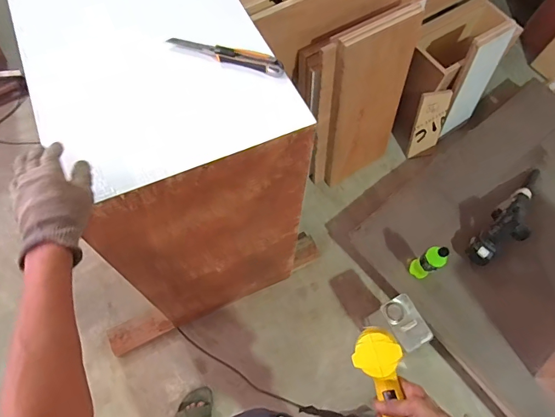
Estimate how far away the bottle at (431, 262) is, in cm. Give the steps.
Opposite edges: (408, 272), (449, 249)
Real size ≈ 15.6 cm
Size in pixels = sqrt((449 - 408)^2 + (272 - 249)^2) = 47 px
Focal length ≈ 390 px
Distance = focal length * real size / size in pixels = 390 * 15.6 / 47 = 129.4 cm
